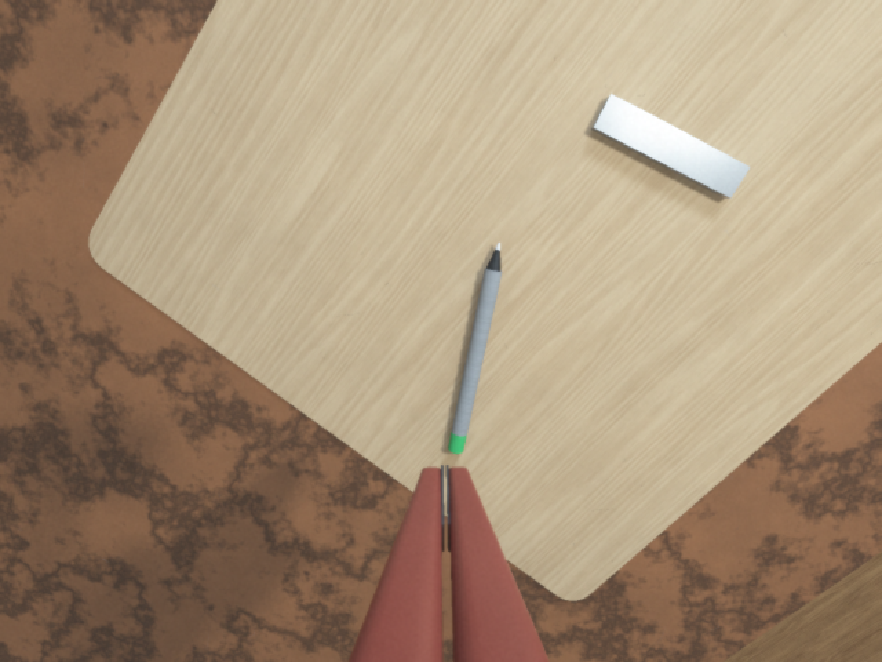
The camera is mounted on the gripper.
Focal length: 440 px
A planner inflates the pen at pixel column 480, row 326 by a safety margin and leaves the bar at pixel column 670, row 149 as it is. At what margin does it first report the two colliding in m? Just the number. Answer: 0.073
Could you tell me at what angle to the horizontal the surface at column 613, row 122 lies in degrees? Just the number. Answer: 0
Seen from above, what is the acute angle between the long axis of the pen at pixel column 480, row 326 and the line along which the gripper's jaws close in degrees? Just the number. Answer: 79
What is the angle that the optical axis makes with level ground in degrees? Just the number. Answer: 75
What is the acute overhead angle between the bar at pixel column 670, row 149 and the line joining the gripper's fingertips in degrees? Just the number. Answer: 26
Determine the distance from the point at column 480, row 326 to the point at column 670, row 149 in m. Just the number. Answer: 0.133
